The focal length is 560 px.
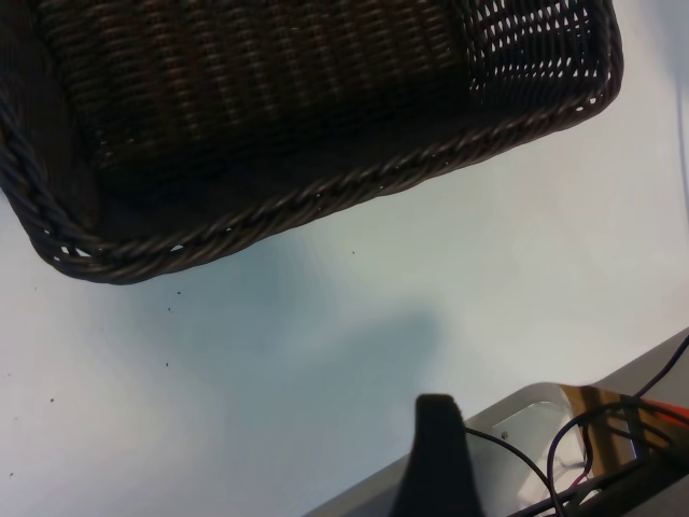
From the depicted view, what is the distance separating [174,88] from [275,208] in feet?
0.351

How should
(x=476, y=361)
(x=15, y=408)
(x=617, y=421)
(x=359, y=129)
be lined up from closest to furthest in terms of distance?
(x=15, y=408) < (x=359, y=129) < (x=476, y=361) < (x=617, y=421)

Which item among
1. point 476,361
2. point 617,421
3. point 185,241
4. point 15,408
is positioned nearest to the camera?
point 185,241

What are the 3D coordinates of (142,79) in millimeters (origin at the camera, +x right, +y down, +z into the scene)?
(-109, -86, 294)

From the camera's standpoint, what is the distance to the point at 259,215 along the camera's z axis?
0.241 m

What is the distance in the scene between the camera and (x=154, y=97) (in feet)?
0.971

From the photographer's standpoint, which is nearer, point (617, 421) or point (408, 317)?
point (408, 317)

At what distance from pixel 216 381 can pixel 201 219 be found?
0.393ft

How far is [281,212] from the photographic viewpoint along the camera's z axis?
24.4 cm

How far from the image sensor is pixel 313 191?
248mm

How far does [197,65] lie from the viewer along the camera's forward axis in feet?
0.996

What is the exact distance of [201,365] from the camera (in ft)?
1.039

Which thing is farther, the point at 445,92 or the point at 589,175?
the point at 589,175

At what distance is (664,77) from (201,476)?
449 millimetres

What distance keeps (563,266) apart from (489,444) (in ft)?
0.458

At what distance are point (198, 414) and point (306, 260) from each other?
10.7cm

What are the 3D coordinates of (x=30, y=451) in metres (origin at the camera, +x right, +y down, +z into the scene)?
(-0.162, 0.105, 0.284)

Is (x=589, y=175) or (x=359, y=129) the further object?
(x=589, y=175)

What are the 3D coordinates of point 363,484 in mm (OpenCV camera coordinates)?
(7, 151, 352)

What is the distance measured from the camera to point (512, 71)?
342 mm

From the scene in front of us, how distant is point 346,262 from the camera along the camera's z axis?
1.148 ft

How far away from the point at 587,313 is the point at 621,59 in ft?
0.626

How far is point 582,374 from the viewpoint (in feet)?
1.383
